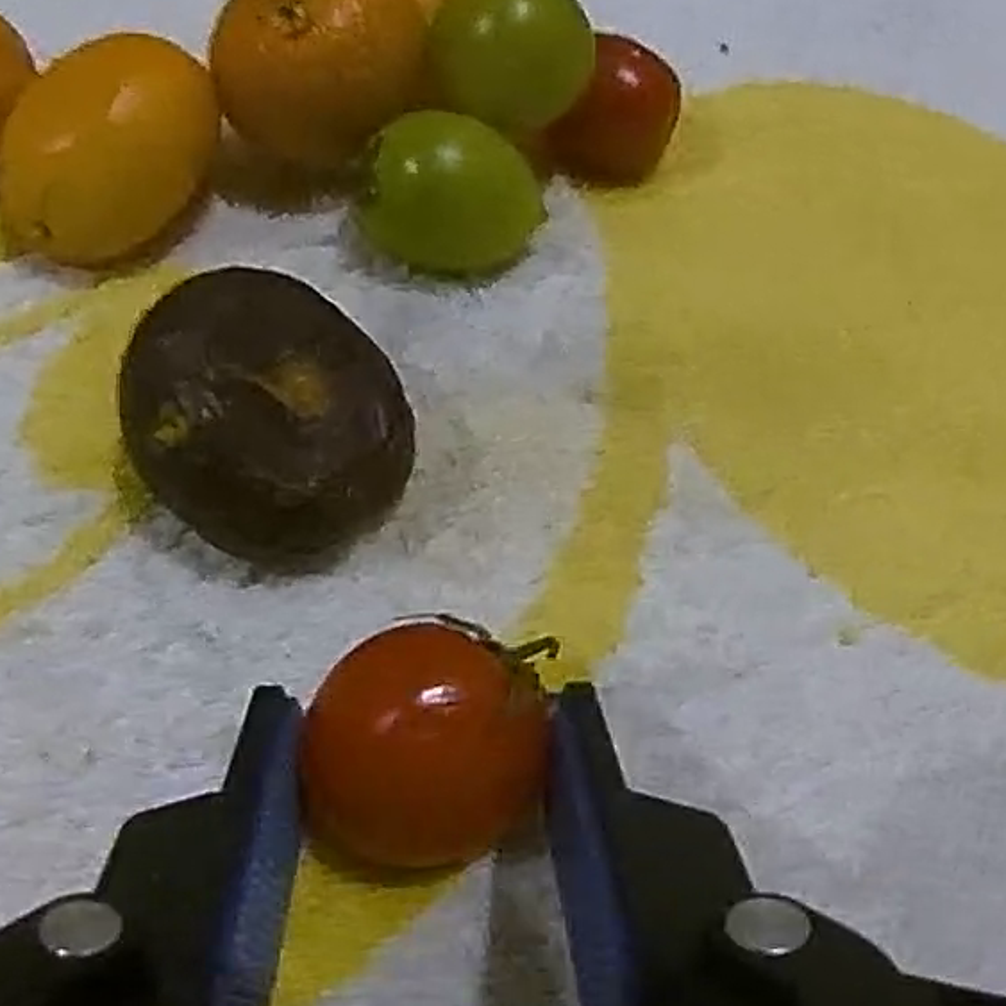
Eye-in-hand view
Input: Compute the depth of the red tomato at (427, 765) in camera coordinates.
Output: about 10.9 cm
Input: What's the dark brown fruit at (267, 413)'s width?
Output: about 4.0 cm
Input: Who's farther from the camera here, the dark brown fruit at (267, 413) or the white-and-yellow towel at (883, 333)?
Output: the white-and-yellow towel
